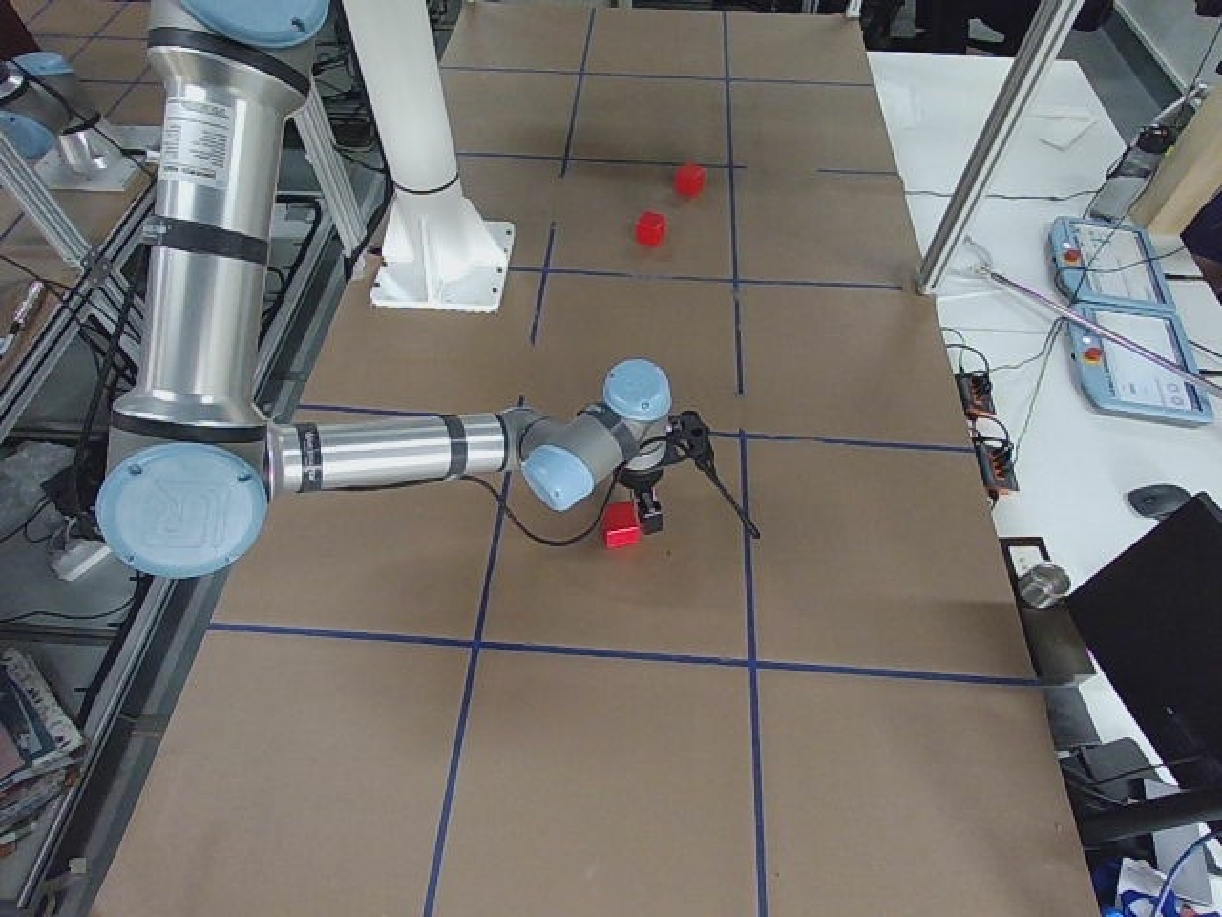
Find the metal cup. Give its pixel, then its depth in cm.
(1043, 585), 108.5 cm
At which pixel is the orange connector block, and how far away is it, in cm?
(974, 384), 138.6 cm
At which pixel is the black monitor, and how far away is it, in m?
(1152, 619), 0.858 m
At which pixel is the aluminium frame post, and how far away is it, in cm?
(1049, 29), 101.7 cm
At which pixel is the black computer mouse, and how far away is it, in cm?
(1158, 501), 125.8 cm
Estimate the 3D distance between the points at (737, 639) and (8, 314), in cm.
154.4
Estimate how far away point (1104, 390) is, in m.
1.393
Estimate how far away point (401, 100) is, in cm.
113.4
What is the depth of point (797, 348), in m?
1.357
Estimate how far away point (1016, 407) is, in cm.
140.4
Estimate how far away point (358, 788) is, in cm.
91.2
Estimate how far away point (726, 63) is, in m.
1.973
